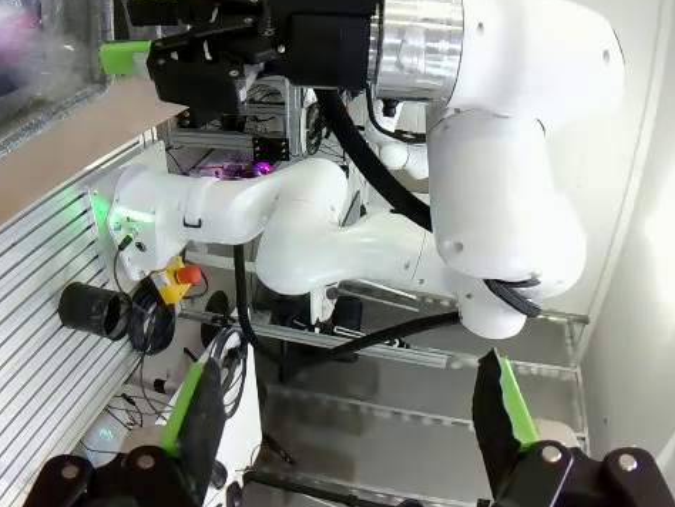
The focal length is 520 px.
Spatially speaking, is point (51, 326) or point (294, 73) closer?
point (294, 73)

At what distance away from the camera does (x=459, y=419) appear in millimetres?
3179

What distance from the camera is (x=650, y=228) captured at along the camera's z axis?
2933mm

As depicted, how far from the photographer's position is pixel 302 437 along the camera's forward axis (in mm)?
3116

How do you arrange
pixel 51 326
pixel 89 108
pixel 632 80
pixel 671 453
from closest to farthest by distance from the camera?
pixel 89 108 < pixel 51 326 < pixel 671 453 < pixel 632 80

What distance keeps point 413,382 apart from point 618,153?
2178 millimetres

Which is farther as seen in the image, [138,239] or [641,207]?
[641,207]

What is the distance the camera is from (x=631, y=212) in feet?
10.986

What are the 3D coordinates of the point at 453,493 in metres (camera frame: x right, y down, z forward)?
(0.696, 1.425, 2.800)

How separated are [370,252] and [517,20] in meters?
0.497

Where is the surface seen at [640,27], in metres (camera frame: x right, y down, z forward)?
(2.078, -1.521, 2.865)

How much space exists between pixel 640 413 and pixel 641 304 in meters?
0.711

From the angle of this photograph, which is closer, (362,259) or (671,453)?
(362,259)

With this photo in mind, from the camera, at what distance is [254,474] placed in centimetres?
150.4

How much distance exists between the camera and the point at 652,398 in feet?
8.049

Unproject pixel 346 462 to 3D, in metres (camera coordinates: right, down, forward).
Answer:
(0.062, 1.273, 2.986)

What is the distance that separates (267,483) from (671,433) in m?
2.030

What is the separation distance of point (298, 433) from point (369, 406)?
49.9 cm

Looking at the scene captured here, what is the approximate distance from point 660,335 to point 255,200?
2.665 metres

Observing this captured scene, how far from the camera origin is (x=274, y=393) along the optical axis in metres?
3.362

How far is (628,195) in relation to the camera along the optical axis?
11.015 ft

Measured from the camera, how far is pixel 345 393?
3.359 metres

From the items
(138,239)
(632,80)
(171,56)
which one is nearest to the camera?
(171,56)
